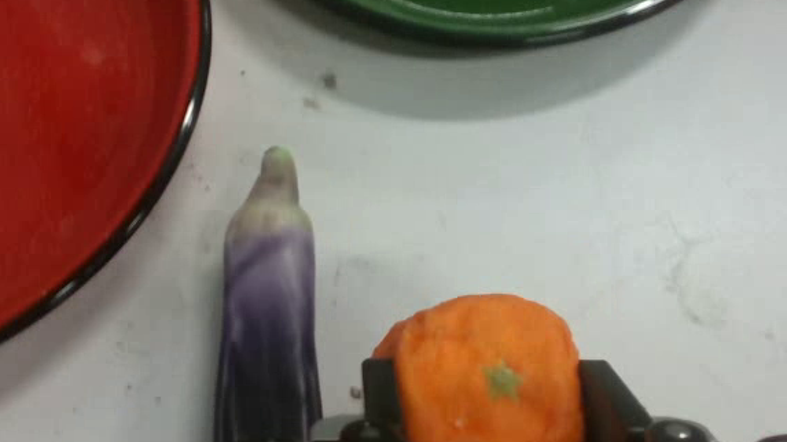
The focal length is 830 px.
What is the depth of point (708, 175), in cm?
29.0
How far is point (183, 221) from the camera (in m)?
0.292
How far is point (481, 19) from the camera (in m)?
0.305
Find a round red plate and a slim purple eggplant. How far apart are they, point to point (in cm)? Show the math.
Round red plate: pixel (59, 37), depth: about 31.3 cm
Slim purple eggplant: pixel (269, 383), depth: about 24.3 cm
Offset in the image plane: about 14.6 cm
Depth offset = 31.3 - 24.3 = 7.0 cm
Total distance = sqrt(offset in the image plane^2 + depth offset^2) = sqrt(14.6^2 + 7.0^2) = 16.2 cm
